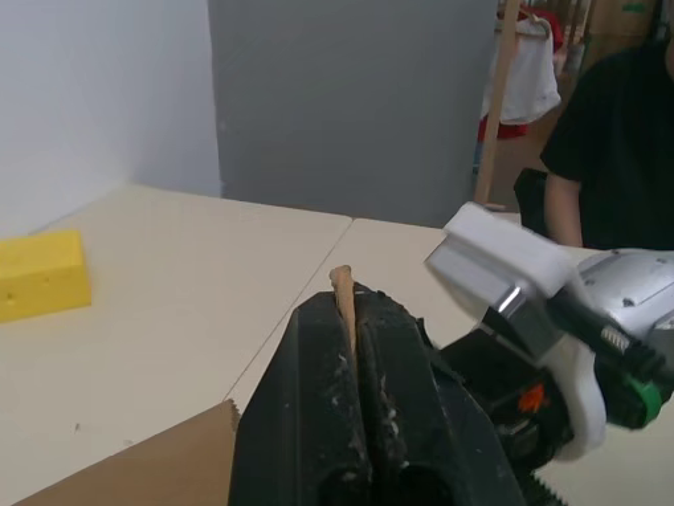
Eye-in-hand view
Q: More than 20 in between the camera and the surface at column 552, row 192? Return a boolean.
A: True
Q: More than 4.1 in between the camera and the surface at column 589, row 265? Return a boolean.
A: True
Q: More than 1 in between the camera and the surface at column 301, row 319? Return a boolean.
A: True
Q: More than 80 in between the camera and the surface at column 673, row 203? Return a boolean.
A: False
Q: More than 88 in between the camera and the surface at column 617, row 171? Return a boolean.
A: False
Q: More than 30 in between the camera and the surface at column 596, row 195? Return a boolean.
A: True
